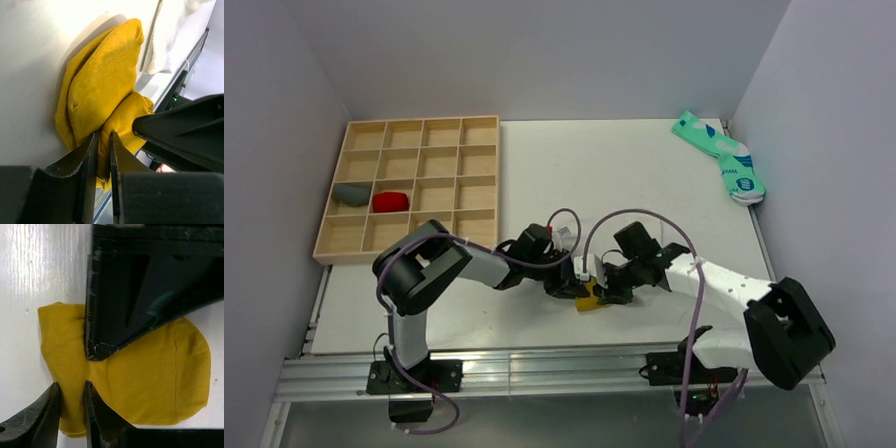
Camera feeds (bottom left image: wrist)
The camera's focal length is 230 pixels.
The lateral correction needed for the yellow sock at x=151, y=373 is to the right.
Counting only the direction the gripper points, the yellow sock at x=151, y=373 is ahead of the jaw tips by 0.7 in.
